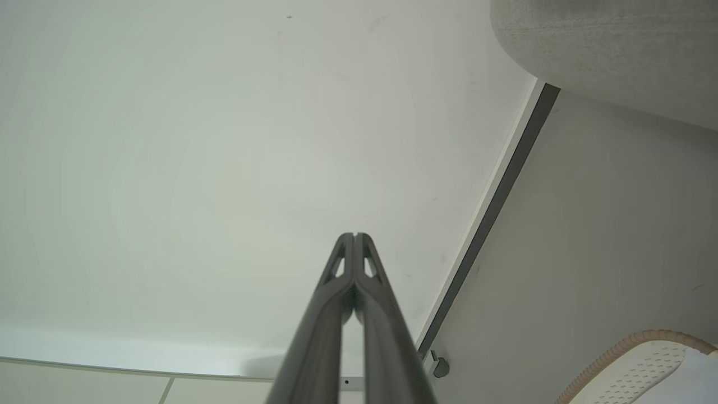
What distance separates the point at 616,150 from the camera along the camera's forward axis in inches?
18.15

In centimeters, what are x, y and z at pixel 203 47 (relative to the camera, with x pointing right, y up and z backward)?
(-29.2, 33.6, -51.0)

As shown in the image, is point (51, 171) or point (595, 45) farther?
point (51, 171)

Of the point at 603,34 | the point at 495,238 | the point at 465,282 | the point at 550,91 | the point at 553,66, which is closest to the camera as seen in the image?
the point at 603,34

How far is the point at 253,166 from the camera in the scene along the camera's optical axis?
64.8 centimetres

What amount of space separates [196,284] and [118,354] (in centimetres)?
53.3

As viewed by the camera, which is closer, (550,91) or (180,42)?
(180,42)

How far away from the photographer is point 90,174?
0.62m

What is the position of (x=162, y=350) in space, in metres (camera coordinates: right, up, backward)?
(-0.732, -0.477, -1.010)

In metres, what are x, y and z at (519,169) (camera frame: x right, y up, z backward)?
(0.411, 0.140, -0.687)

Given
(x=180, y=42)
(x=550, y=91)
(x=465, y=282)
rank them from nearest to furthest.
(x=180, y=42) < (x=550, y=91) < (x=465, y=282)

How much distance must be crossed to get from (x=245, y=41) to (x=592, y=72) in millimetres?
546

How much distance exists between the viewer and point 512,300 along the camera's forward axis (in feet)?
2.23

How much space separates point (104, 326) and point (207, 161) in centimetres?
78.7

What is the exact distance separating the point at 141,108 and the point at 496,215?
89.1 cm

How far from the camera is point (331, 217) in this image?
0.74 meters

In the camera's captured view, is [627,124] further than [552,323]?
No

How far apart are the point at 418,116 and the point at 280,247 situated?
49.7cm

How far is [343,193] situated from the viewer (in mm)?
699

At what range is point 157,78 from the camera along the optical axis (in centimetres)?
53.2

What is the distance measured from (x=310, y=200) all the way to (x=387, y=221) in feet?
0.70

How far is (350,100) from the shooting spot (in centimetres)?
57.8

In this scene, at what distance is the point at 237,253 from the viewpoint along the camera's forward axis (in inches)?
31.01
